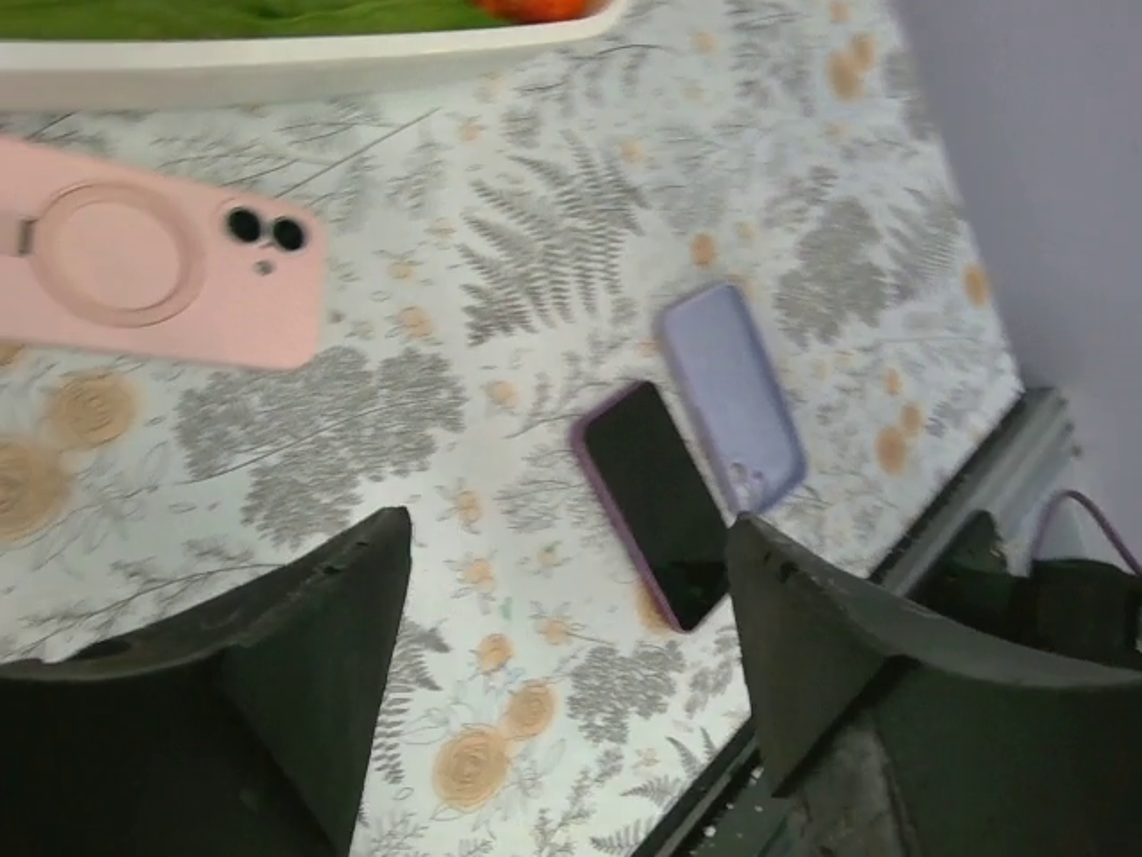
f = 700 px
true length of the dark phone at (648, 482): 14 cm
the lilac silicone case at (719, 361) maximum length: 15 cm
camera depth of the lilac silicone case at (719, 361): 46 cm
